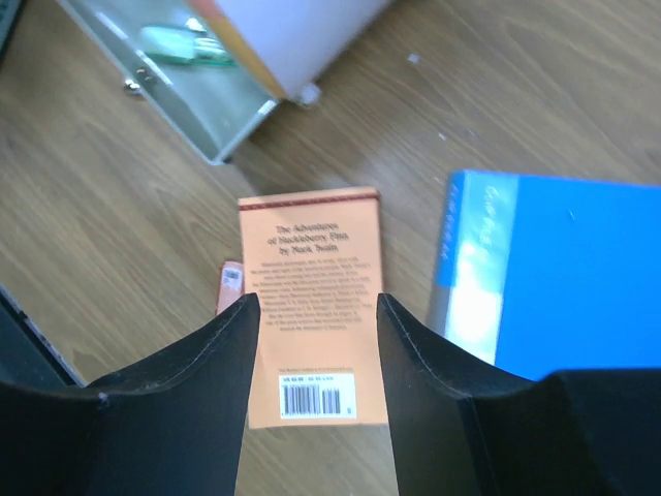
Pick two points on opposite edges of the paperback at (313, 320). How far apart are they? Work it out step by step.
Actual span ~ 17.4 cm
Opposite edges: (308, 192), (318, 424)
Span in pixels = sqrt((318 - 308)**2 + (424 - 192)**2) = 232 px
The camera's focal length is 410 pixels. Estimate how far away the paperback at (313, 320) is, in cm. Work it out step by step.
Depth = focal length * actual span / span in pixels = 410 * 17.4 / 232 = 30.7 cm
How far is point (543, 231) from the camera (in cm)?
27.8
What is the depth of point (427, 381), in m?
0.071
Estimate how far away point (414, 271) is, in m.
0.311
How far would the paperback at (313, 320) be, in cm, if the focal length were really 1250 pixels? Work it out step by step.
Depth = focal length * actual span / span in pixels = 1250 * 17.4 / 232 = 93.8 cm
